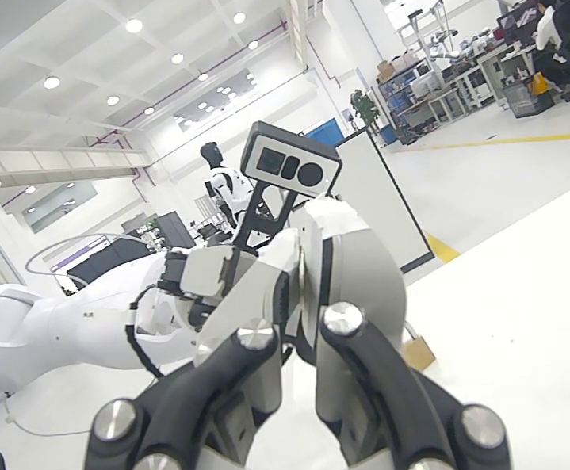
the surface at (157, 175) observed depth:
22.8 feet.
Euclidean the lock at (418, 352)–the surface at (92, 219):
22.8 feet.
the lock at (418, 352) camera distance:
1.3 feet.
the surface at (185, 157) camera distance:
22.2 feet.
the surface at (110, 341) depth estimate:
1.4 feet.
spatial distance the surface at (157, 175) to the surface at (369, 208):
18.2 feet.
